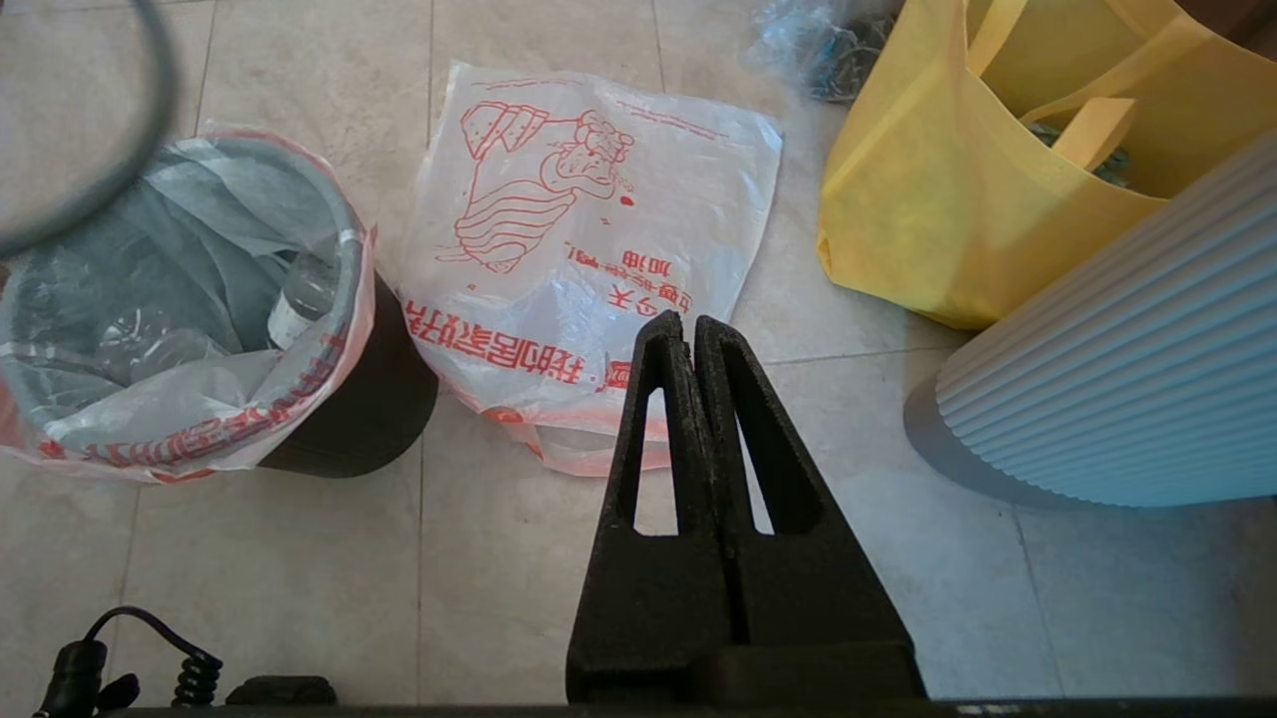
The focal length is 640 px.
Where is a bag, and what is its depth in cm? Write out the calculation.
Pixel: (596, 185)
Opposite edges: (410, 225), (730, 311)
Size in the image = sqrt((730 - 410)^2 + (311 - 225)^2) = 331 px
Real size: about 35.5 cm
Depth = focal length * real size / size in the image = 640 * 35.5 / 331 = 68.6 cm
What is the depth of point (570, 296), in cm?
56.1
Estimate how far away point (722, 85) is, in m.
0.76
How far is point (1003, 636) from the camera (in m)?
0.59
